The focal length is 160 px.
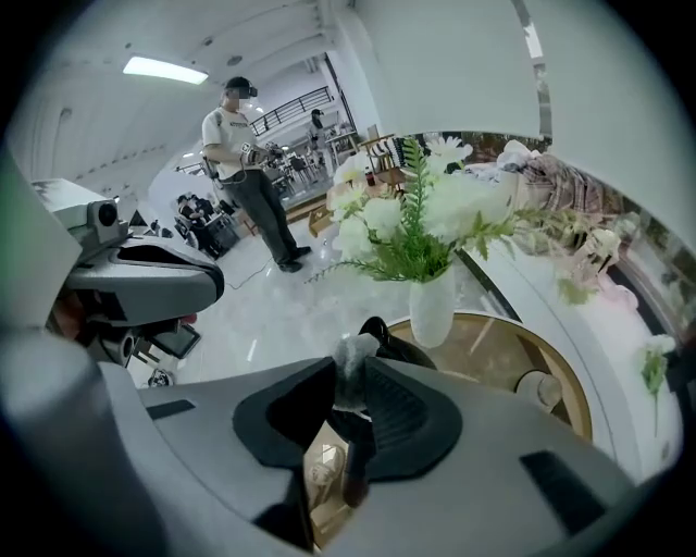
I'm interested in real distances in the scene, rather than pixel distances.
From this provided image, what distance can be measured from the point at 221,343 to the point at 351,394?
1.802m

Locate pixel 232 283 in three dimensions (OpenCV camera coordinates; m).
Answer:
(-1.707, 0.097, 2.077)

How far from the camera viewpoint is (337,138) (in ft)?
8.287

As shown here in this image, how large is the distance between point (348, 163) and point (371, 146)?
126.0 centimetres

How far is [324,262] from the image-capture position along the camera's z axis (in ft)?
5.161

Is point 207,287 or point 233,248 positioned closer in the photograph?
point 207,287

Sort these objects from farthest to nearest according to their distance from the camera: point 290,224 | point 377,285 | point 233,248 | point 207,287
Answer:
point 233,248, point 290,224, point 377,285, point 207,287

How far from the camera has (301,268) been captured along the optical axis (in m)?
1.655

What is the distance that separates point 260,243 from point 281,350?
2404mm

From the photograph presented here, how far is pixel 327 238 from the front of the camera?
6.270ft

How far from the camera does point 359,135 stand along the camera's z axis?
2.724 m

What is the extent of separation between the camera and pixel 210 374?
41.43 inches

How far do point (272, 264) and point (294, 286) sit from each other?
2.337 ft

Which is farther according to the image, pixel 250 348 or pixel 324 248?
pixel 324 248

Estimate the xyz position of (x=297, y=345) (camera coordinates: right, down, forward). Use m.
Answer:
(-0.348, 0.455, 1.011)

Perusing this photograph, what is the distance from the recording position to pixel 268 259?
2.140 m

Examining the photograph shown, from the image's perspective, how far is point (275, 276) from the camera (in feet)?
5.662

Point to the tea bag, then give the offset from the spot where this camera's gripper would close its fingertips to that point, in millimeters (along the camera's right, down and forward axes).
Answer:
(350, 364), offset (8, 7, -4)
